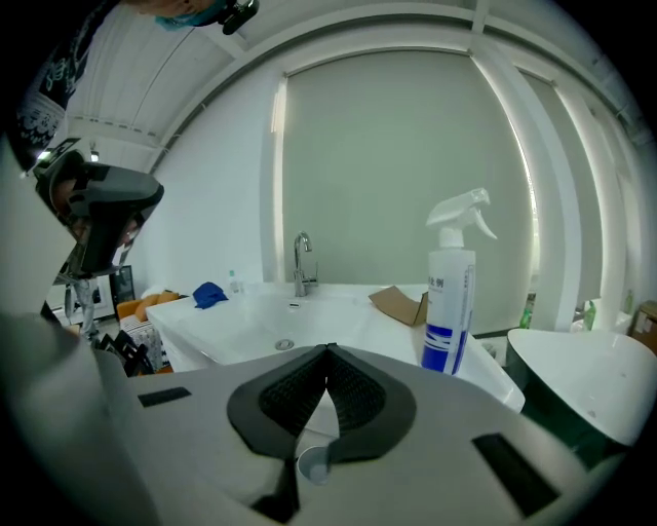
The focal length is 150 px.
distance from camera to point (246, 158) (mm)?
764 millimeters

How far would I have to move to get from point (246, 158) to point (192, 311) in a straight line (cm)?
89.8 centimeters

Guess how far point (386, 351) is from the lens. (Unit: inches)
10.4 inches

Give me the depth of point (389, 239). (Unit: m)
0.738 meters

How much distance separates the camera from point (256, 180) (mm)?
749 millimeters

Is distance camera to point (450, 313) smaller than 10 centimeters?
nope

